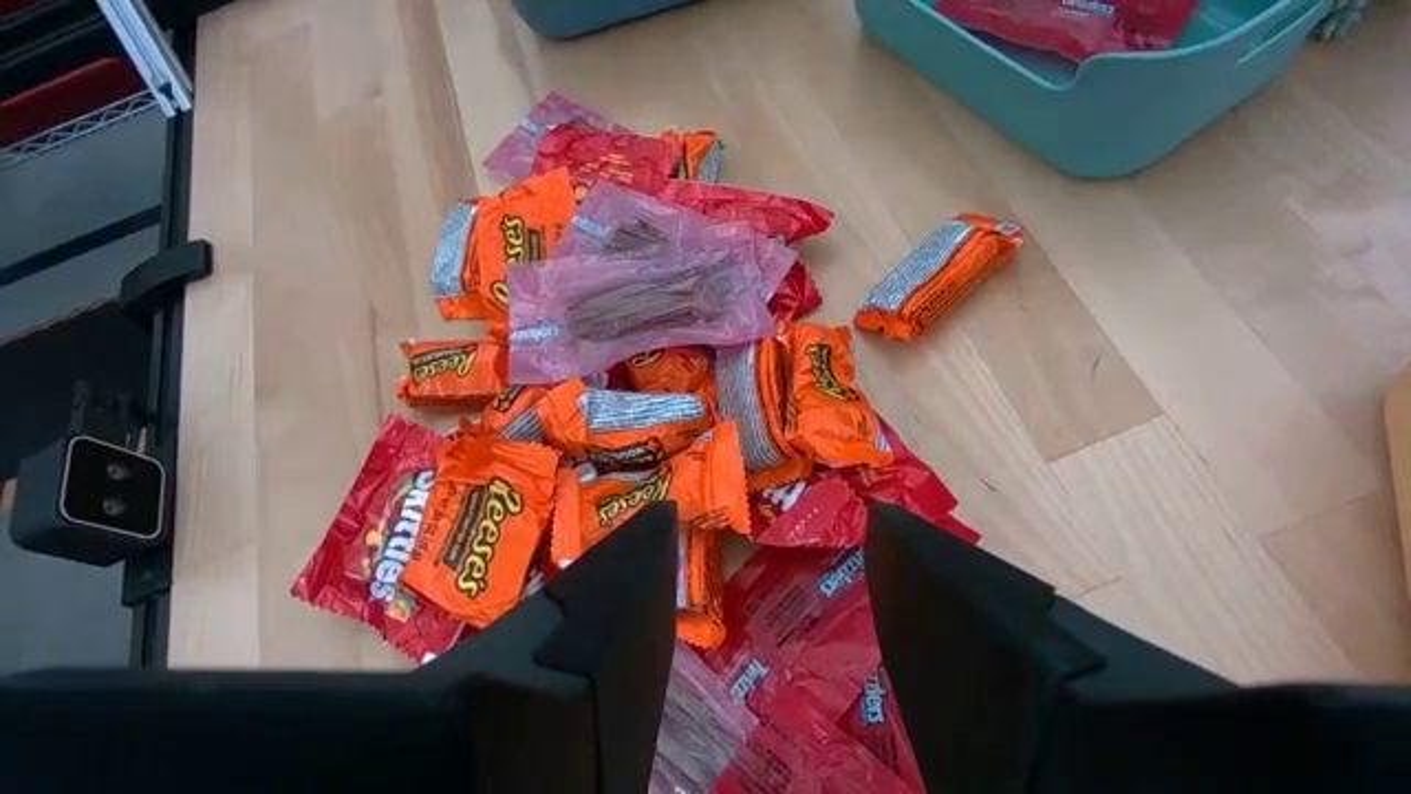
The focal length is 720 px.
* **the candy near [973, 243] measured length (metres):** 0.068
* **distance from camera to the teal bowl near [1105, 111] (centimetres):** 27.1
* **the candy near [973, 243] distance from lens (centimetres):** 29.1
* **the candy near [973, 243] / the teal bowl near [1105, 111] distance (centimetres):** 6.7
